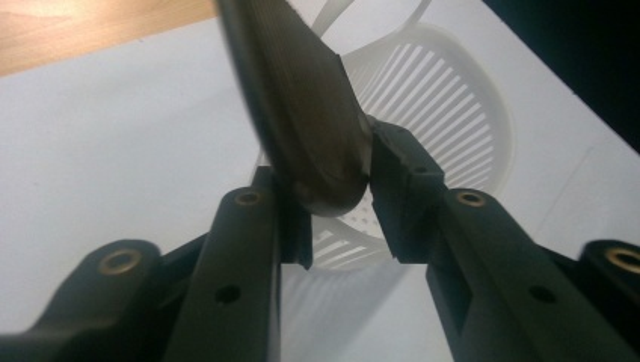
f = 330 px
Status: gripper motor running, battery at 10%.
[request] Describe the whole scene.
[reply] A dark gripper with two jaws holds a brownish, elongated object with a rounded end. Behind it, a pale slotted basket sits on a white surface. A strip of wood-coloured surface shows at the top left, and a dark area fills the top right corner.
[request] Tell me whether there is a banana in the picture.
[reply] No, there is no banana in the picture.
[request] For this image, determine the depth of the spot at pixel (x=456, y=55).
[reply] 18.6 cm.
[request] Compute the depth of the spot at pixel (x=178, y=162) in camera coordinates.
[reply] Roughly 20.1 cm.
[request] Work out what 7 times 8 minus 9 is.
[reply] 7 times 8 minus 9 is 47.
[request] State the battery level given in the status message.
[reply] The battery level is 10%.
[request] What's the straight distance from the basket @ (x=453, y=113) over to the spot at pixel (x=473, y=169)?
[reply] Around 4.0 cm.
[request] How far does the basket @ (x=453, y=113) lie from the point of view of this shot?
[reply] About 19.9 cm from the camera.
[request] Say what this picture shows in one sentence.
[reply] The picture shows a dark gripper holding a long brownish object over a pale slotted basket on a white surface.
